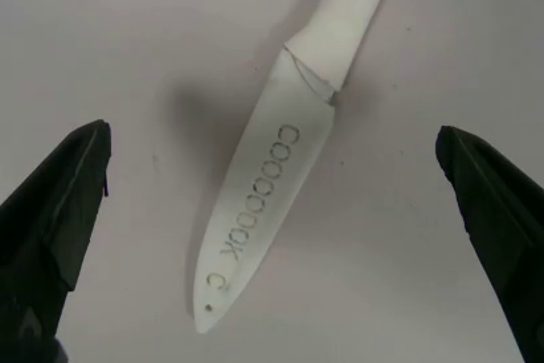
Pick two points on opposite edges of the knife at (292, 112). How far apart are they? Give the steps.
Physical size: about 2.8 cm
Edges: (260, 98), (330, 129)
Size in the image = sqrt((330 - 260)^2 + (129 - 98)^2) = 77 px
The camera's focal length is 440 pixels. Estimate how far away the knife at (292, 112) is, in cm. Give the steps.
Depth = focal length * physical size / size in the image = 440 * 2.8 / 77 = 16.0 cm
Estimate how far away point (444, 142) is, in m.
0.12
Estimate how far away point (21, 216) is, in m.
0.09
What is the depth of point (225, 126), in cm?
16.7
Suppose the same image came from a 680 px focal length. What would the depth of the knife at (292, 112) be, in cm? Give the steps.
Depth = focal length * physical size / size in the image = 680 * 2.8 / 77 = 24.7 cm
